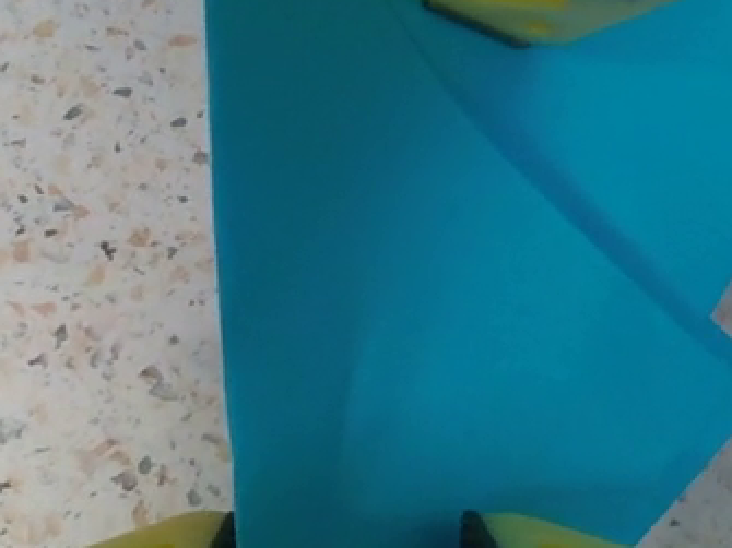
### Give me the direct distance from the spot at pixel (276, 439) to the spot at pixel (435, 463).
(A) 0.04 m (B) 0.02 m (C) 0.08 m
(B)

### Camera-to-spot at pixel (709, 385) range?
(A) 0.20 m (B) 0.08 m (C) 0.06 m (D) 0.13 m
(D)

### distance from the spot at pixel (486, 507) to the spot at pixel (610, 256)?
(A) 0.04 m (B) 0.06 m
(A)

